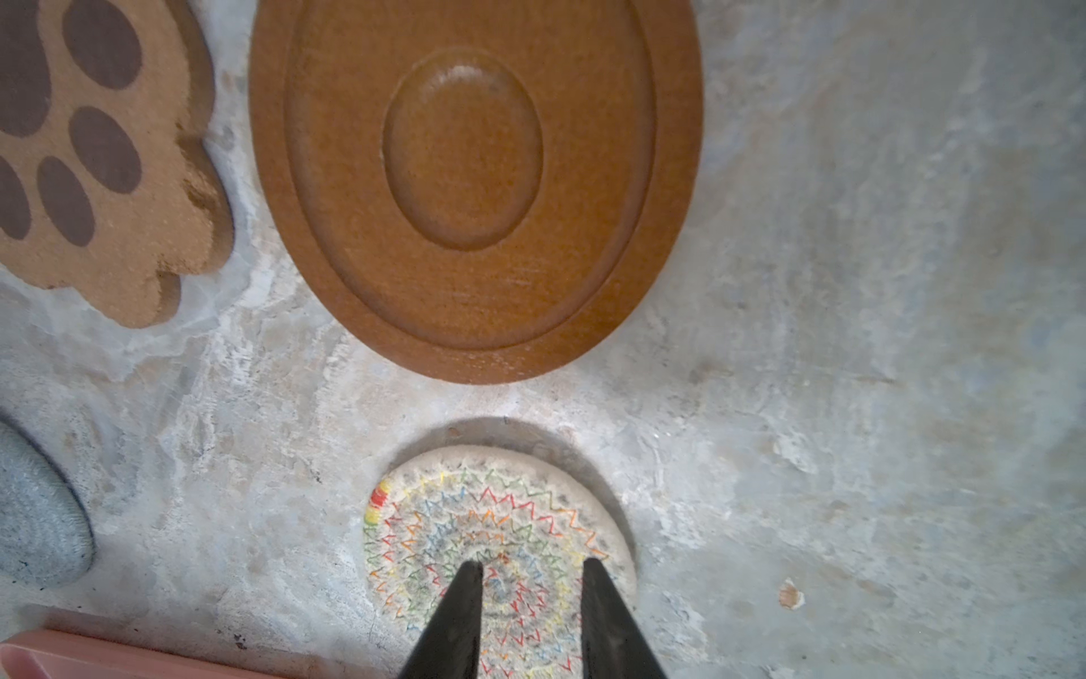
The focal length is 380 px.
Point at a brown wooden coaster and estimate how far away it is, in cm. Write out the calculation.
Pixel: (477, 137)
Opposite edges: (264, 191), (690, 191)
Span in pixels = 690 - 264 = 426 px
Real span ~ 10.8 cm
Distance from the camera = focal length * real span / span in pixels = 380 * 10.8 / 426 = 9.6 cm
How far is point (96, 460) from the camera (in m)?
0.174
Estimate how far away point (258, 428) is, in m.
0.148
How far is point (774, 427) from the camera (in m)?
0.109
